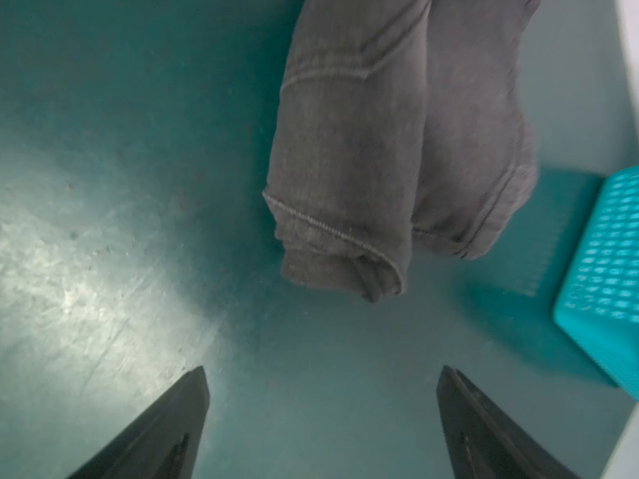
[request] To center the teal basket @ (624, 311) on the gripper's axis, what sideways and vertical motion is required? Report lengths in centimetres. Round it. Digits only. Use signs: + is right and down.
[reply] (30, 9)
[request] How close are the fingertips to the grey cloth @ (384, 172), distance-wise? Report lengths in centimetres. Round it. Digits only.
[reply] 9
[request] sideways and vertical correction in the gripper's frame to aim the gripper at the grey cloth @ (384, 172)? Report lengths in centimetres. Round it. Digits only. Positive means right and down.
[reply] (3, -6)
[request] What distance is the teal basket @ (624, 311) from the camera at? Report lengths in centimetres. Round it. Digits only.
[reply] 26
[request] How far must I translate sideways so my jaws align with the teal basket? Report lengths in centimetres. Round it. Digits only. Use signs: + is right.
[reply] 30
